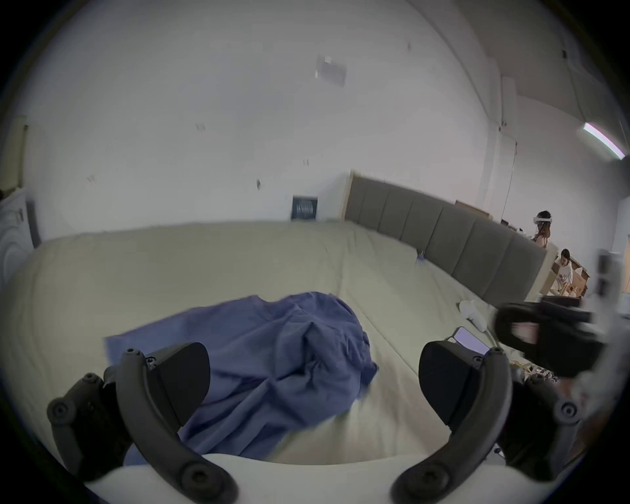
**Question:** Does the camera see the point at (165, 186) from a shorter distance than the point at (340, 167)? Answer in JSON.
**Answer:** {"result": true}

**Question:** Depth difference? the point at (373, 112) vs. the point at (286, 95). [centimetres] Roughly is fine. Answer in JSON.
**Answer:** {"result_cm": 29}

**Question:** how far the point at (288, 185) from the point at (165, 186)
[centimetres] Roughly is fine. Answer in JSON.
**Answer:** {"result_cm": 70}

